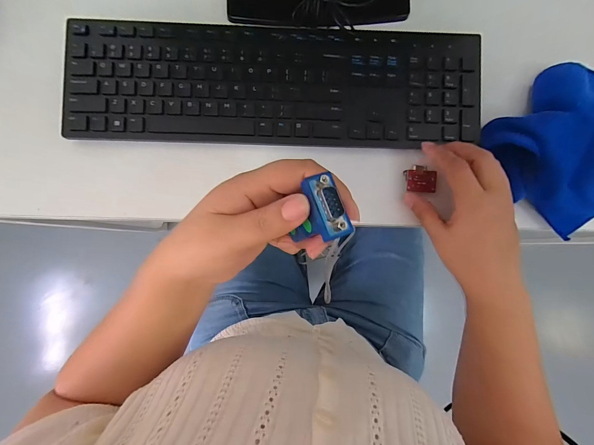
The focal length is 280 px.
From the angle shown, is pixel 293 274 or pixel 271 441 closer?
pixel 271 441

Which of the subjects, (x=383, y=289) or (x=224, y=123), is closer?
(x=224, y=123)

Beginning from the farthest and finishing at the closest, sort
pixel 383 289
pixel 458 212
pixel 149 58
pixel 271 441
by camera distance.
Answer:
pixel 383 289 > pixel 149 58 > pixel 458 212 > pixel 271 441

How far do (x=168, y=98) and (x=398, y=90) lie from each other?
0.793ft

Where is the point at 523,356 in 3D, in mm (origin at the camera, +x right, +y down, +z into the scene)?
(204, 121, 248)

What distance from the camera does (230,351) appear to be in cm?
22.1

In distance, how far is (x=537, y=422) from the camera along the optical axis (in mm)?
248

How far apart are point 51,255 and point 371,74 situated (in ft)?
4.651

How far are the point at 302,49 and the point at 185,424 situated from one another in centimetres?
33.8

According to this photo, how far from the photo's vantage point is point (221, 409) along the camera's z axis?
17.9 centimetres

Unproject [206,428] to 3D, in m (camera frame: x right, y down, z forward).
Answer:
(-0.055, 0.126, 0.167)

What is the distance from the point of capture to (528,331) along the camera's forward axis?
249 millimetres

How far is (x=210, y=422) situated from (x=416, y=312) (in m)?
0.434

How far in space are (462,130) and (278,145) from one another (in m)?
0.196

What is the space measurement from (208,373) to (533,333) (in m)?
0.285

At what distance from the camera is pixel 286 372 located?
21.3 cm

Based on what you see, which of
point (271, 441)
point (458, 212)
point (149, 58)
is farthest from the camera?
point (149, 58)

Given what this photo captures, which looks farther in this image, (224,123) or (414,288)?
(414,288)

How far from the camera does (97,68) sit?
28.3 centimetres

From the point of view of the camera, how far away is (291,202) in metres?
0.151

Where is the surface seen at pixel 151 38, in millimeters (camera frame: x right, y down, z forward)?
(-151, -191, 286)

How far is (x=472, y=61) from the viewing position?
29.6 cm

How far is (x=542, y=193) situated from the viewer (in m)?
0.280
